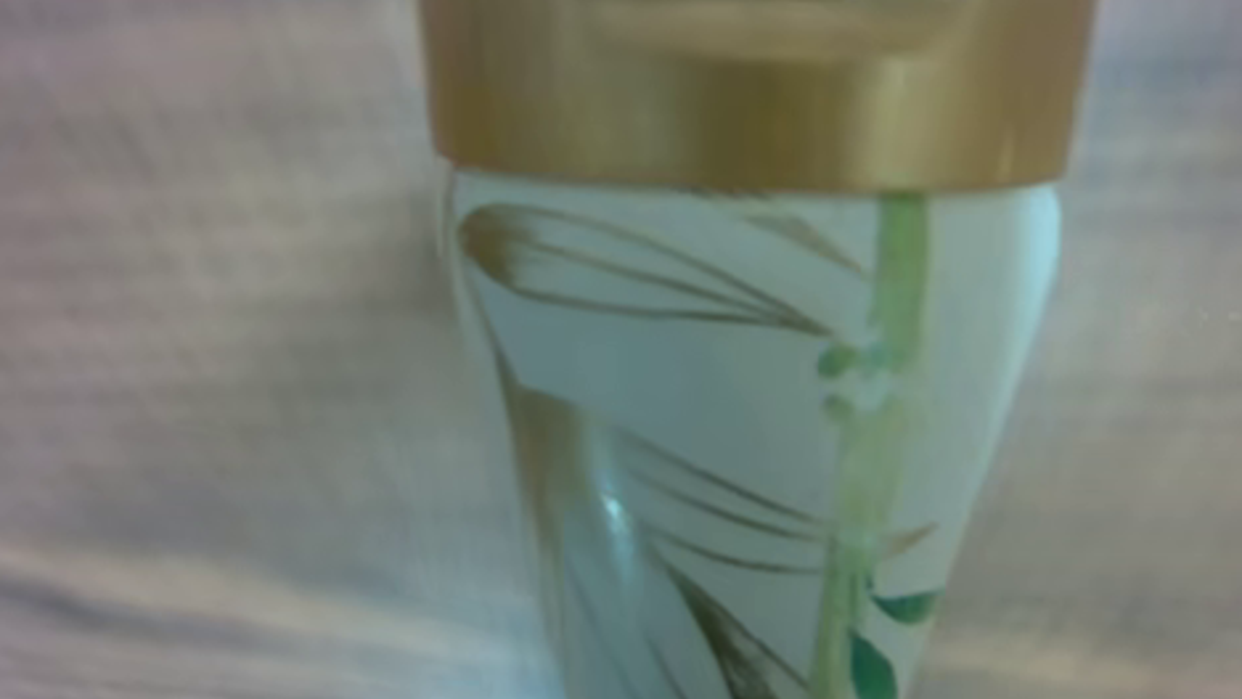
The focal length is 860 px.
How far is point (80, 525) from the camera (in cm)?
14.4
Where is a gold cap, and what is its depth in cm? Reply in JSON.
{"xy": [835, 54], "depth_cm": 13.6}
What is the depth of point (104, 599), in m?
0.147
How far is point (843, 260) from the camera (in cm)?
14.1
